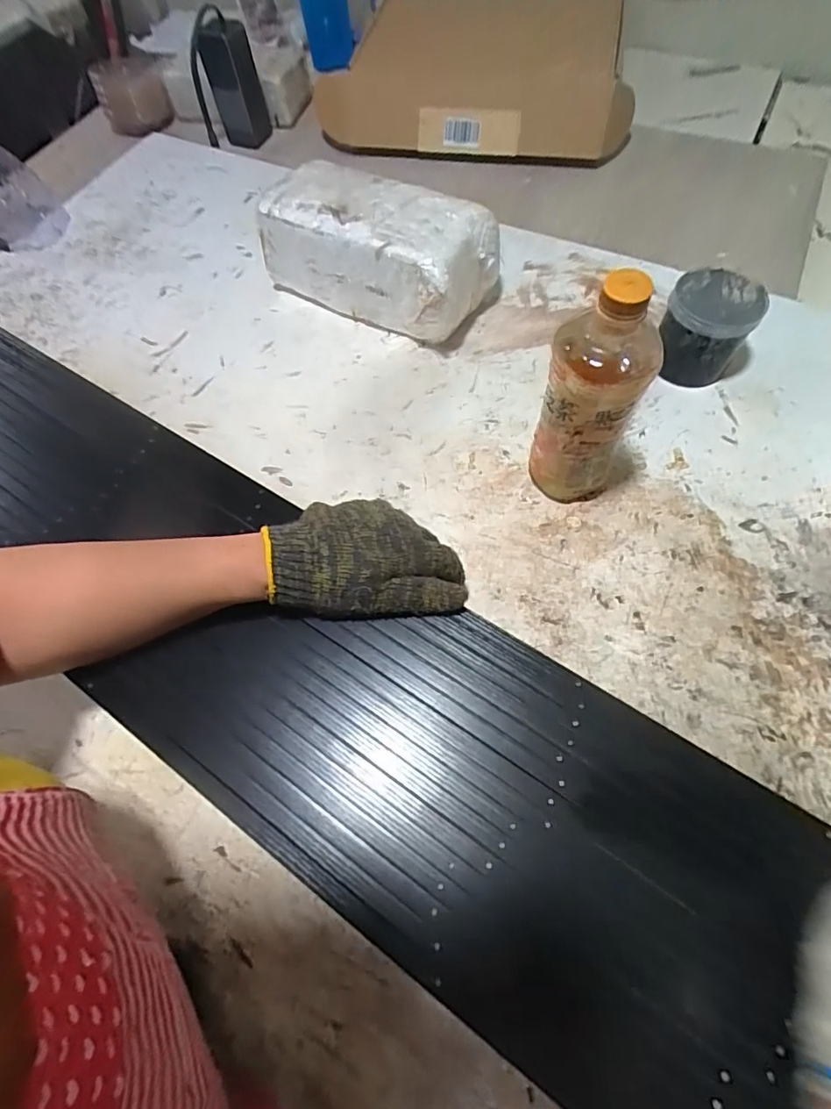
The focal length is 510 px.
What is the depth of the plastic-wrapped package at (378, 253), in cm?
56.0
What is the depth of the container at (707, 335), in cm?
50.4
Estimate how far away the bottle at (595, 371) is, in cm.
39.1
